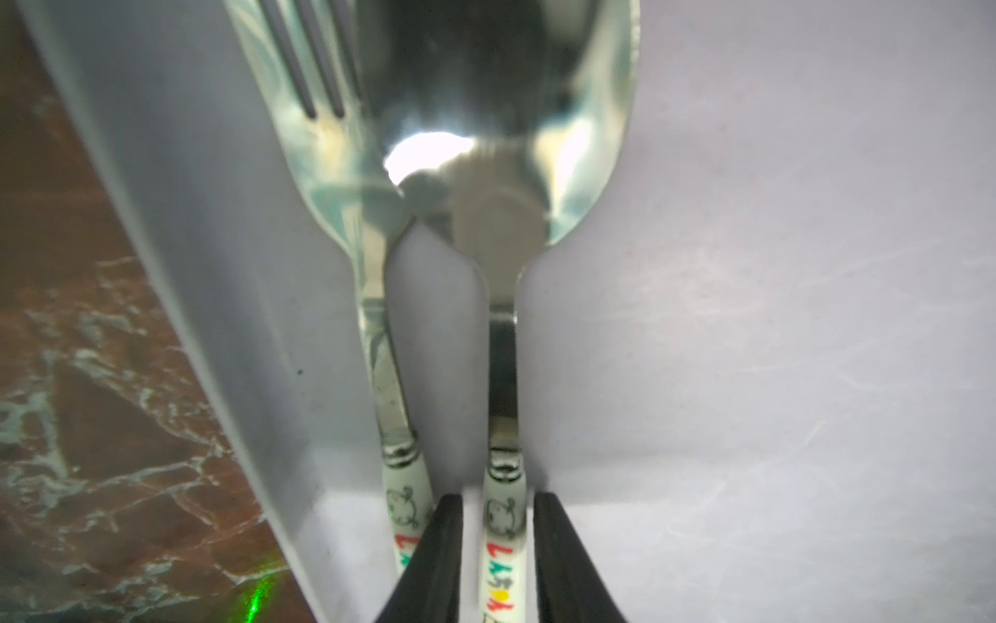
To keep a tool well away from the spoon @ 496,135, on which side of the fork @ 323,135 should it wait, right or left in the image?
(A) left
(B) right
(A) left
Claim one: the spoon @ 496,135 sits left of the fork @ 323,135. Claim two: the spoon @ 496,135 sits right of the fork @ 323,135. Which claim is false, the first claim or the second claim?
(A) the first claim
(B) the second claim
(A) the first claim
